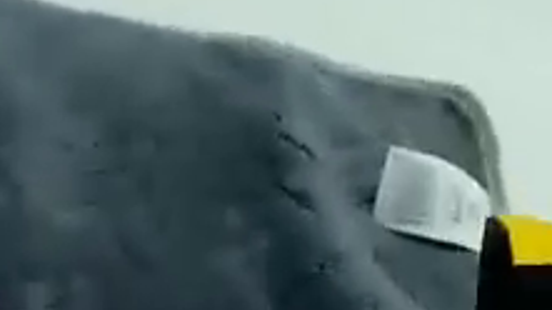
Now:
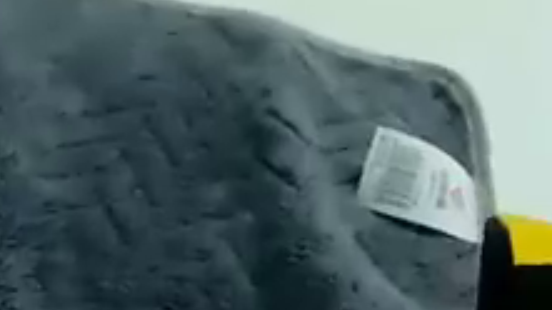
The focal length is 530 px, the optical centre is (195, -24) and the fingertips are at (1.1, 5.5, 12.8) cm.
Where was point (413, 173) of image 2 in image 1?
[428, 190]
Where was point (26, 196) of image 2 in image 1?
[41, 226]
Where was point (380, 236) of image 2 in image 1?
[398, 253]
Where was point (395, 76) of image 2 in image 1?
[406, 95]
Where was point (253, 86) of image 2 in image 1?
[264, 112]
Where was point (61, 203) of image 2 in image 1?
[78, 234]
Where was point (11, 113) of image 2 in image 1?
[21, 145]
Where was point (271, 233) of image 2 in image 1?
[288, 256]
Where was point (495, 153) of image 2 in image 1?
[506, 167]
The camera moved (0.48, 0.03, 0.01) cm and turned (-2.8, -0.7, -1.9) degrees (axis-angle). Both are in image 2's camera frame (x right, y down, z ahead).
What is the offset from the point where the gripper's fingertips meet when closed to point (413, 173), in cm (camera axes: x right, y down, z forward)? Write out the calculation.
In image 1: (428, 190)
Lens distortion: too large to triangulate
Depth by eye ≈ 17.8 cm
Right of the camera ≈ 8.2 cm
Down from the camera ≈ 7.4 cm
From the fingertips = (right, down, depth) − fingertips = (8.2, 7.4, 17.8) − (1.1, 5.5, 12.8) = (7.1, 1.9, 5.0) cm
Between the fingers? no
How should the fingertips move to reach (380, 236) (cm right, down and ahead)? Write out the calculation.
In image 1: (398, 253)
Lens distortion: too large to triangulate
Depth by eye ≈ 15.3 cm
Right of the camera ≈ 6.2 cm
Down from the camera ≈ 8.6 cm
From the fingertips = (right, down, depth) − fingertips = (6.2, 8.6, 15.3) − (1.1, 5.5, 12.8) = (5.1, 3.1, 2.5) cm
Between the fingers? no
